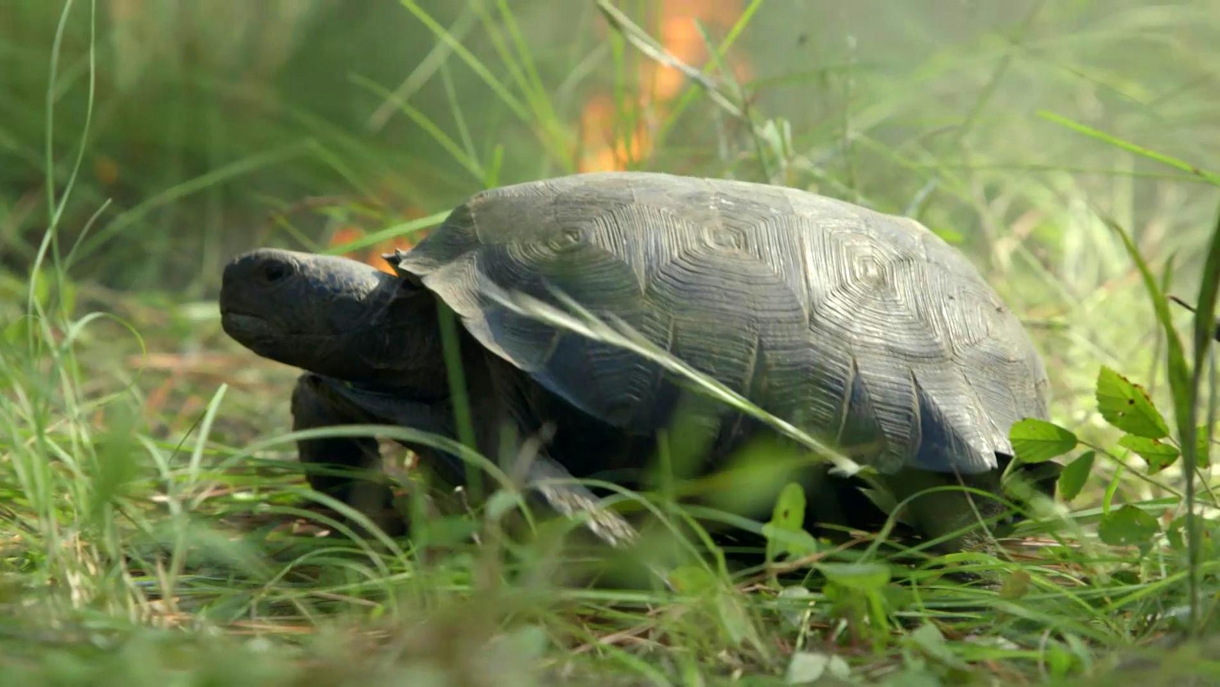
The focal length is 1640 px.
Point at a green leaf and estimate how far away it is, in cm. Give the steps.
Position in the image: (788, 525)
Endpoints: (788, 554), (791, 482)
Size in pixels = sqrt((791 - 788)^2 + (554 - 482)^2) = 72 px
Physical size ≈ 2.5 cm
Depth = focal length * physical size / size in pixels = 1640 * 2.5 / 72 = 56.9 cm
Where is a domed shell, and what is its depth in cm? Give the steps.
Position in the image: (744, 309)
Endpoints: (417, 245), (1042, 377)
Size in pixels = sqrt((1042 - 417)^2 + (377 - 245)^2) = 639 px
Physical size ≈ 25.8 cm
Depth = focal length * physical size / size in pixels = 1640 * 25.8 / 639 = 66.2 cm
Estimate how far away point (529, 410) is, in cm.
65.9
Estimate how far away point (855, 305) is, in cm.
66.7
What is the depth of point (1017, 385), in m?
0.700
